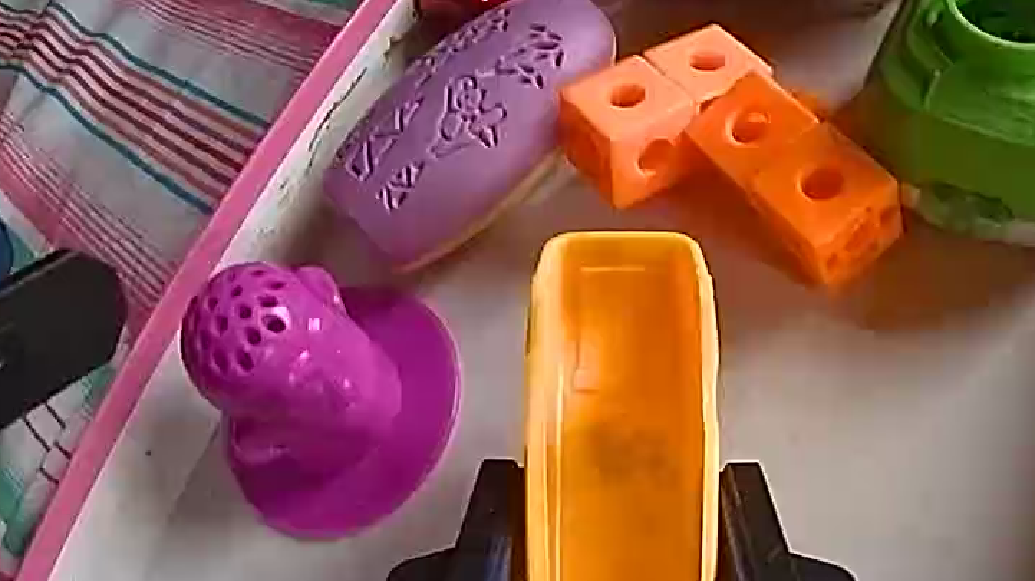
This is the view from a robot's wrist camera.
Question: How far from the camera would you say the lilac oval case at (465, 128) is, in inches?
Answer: approx. 6.9 inches

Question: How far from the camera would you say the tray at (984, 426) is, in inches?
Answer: approx. 5.6 inches

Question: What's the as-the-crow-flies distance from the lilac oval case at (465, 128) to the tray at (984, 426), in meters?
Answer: approx. 0.114 meters

